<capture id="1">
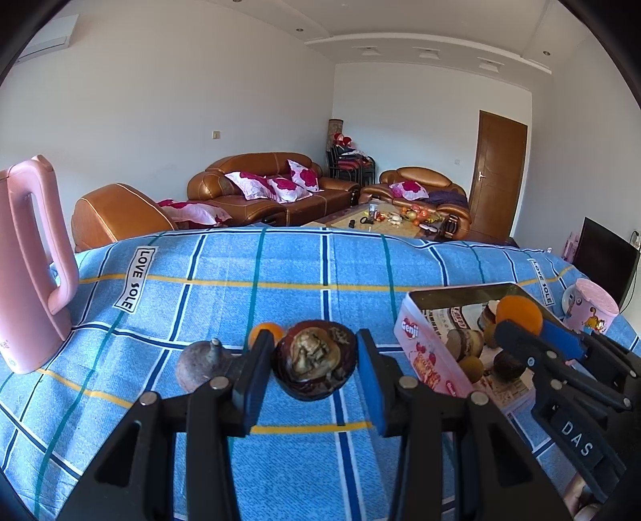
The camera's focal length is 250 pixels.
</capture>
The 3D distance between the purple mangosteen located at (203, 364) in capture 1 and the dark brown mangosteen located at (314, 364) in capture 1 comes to 0.088 m.
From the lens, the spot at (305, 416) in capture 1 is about 0.157 m away.
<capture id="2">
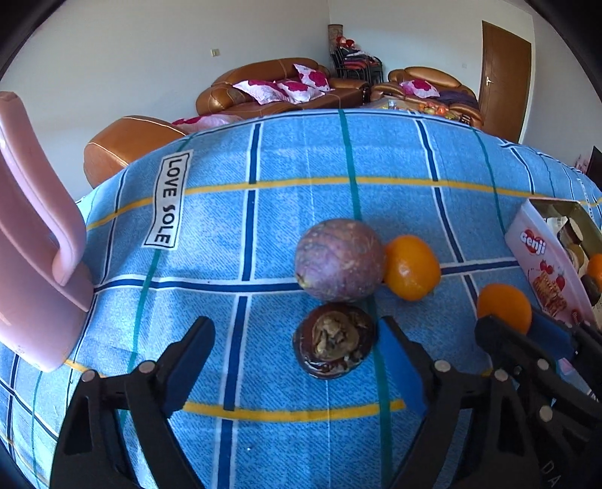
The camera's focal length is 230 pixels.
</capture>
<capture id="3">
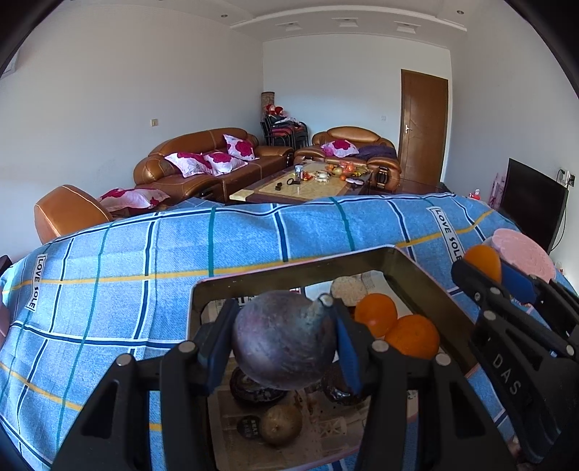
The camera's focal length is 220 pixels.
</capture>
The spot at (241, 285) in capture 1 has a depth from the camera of 0.259 m.
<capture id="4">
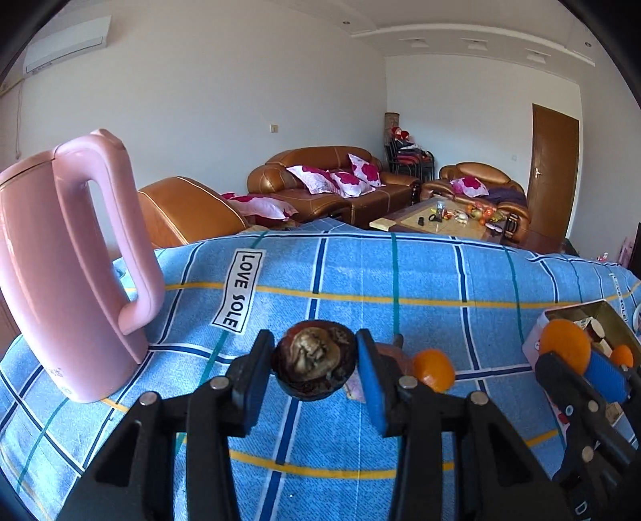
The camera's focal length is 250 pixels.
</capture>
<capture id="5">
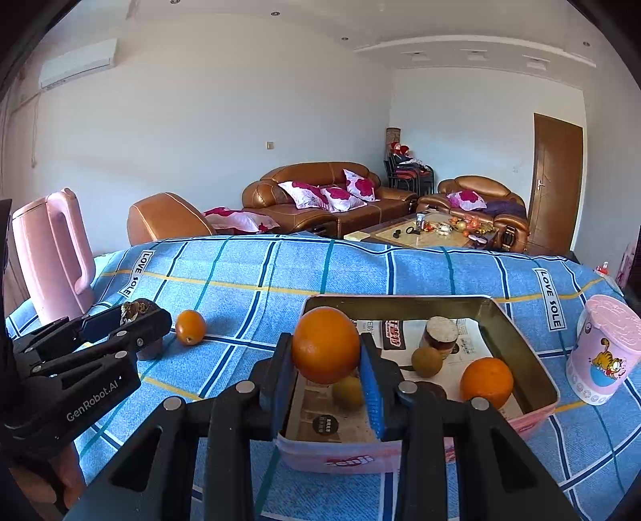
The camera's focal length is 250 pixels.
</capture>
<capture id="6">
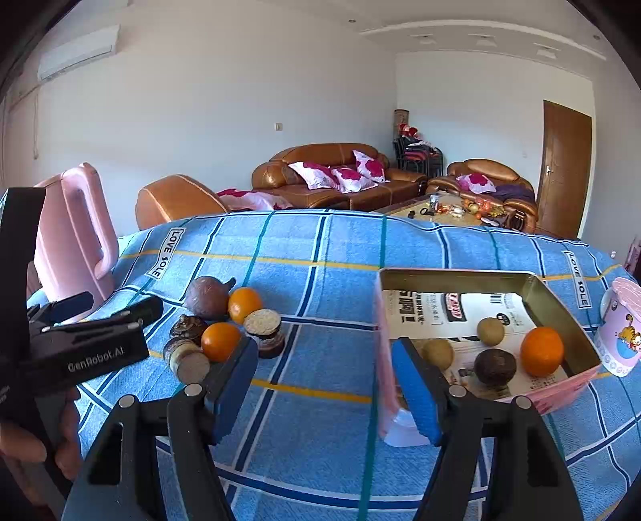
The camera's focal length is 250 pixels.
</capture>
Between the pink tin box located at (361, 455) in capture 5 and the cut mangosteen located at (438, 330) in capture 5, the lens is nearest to the pink tin box.
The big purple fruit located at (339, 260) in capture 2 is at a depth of 0.099 m.
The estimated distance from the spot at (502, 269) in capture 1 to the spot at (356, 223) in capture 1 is 1.360 m.
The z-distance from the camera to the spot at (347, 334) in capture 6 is 0.221 m.
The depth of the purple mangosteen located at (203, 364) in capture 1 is 0.143 m.
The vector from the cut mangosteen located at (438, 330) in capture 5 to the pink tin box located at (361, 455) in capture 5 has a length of 0.137 m.
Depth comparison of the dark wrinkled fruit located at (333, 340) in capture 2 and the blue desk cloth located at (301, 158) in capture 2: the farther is the blue desk cloth.
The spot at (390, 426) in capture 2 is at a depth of 0.083 m.
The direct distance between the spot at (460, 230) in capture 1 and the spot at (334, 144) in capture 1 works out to 2.338 m.
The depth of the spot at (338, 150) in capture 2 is 0.172 m.
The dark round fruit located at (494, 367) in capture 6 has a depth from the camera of 0.143 m.
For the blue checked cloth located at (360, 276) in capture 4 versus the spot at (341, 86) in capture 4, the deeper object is the spot at (341, 86) in capture 4.
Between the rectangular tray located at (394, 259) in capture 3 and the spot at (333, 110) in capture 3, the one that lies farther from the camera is the spot at (333, 110) in capture 3.
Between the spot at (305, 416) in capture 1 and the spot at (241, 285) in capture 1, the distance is 0.155 m.
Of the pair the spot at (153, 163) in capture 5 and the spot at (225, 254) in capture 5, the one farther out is the spot at (153, 163) in capture 5.
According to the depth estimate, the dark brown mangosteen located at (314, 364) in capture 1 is 0.099 m from the camera.
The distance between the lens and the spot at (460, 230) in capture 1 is 2.668 m.
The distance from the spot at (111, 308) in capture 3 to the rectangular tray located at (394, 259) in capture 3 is 0.313 m.
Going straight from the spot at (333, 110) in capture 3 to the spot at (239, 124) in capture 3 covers 1.684 m.
